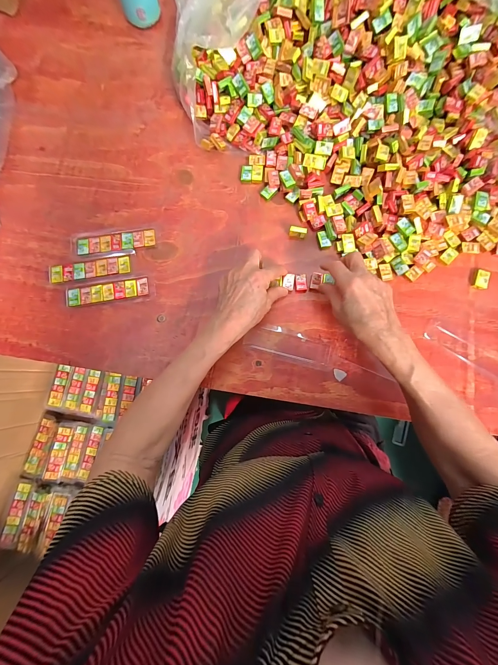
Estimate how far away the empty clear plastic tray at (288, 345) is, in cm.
38.3
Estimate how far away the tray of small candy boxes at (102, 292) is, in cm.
40.0
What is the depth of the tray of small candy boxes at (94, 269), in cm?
40.4
